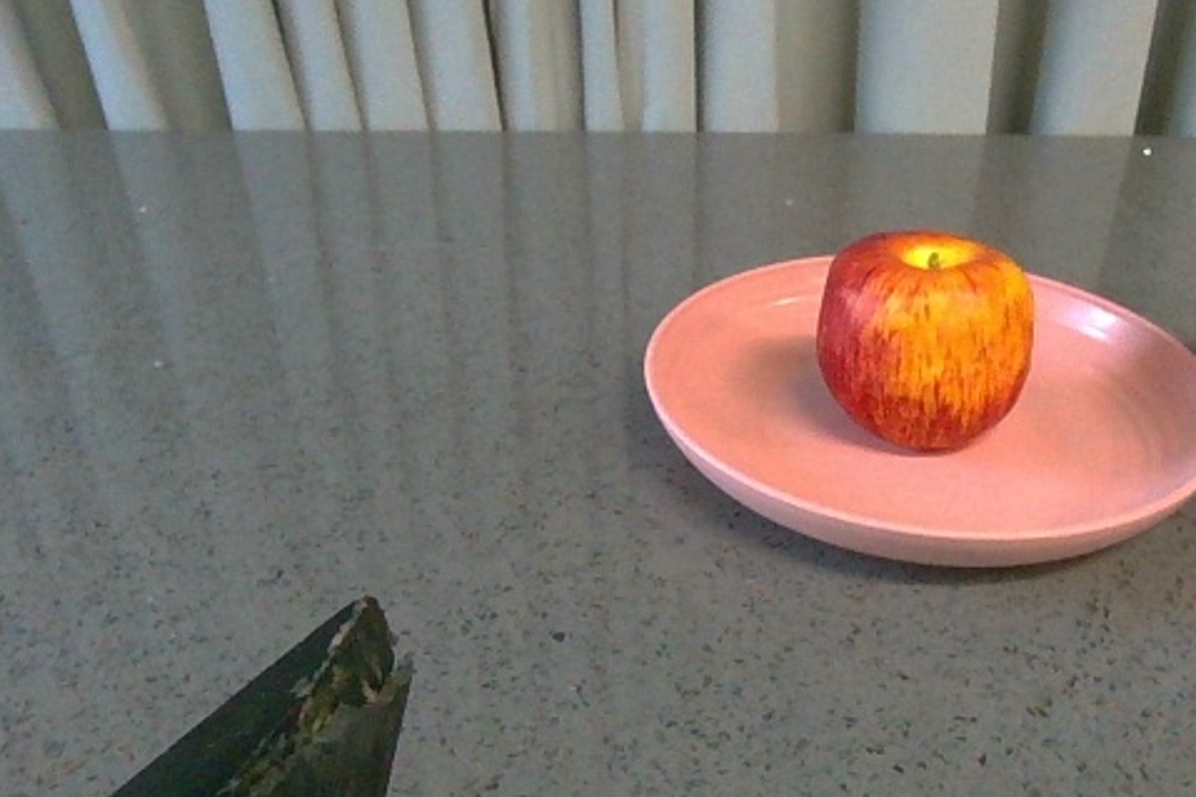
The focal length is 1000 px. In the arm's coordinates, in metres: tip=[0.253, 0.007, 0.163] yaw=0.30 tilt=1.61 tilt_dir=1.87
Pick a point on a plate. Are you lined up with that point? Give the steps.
Plate: pixel (755, 438)
Going straight down, the gripper lands: below the picture
Offset right in the picture ≈ 0.012 m
Offset up in the picture ≈ 0.217 m
Picture right, in the arm's axes = (cos(yaw), sin(yaw)) = (cos(0.30), sin(0.30)) = (0.955, 0.296)
Picture up, in the arm's axes = (-sin(yaw), cos(yaw)) = (-0.296, 0.955)
Move = offset right · picture right + offset up · picture up = 0.012 · (0.955, 0.296) + 0.217 · (-0.296, 0.955) = (-0.053, 0.211) m
New position = tip + move = (0.253, 0.007) + (-0.053, 0.211) = (0.200, 0.218) m
Distance to move = √((-0.053)² + 0.211²) = 0.218 m
Lined up (within 0.02 m)? 0.218 ≥ 0.02, so no
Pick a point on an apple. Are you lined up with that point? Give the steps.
Apple: pixel (927, 341)
Going straight down, the gripper lands: below the picture
Offset right in the picture ≈ 0.061 m
Offset up in the picture ≈ 0.196 m
Picture right, in the arm's axes = (cos(yaw), sin(yaw)) = (cos(0.30), sin(0.30)) = (0.955, 0.296)
Picture up, in the arm's axes = (-sin(yaw), cos(yaw)) = (-0.296, 0.955)
Move = offset right · picture right + offset up · picture up = 0.061 · (0.955, 0.296) + 0.196 · (-0.296, 0.955) = (0.000, 0.205) m
New position = tip + move = (0.253, 0.007) + (0.000, 0.205) = (0.253, 0.212) m
Distance to move = √(0.000² + 0.205²) = 0.205 m
Lined up (within 0.02 m)? 0.205 ≥ 0.02, so no
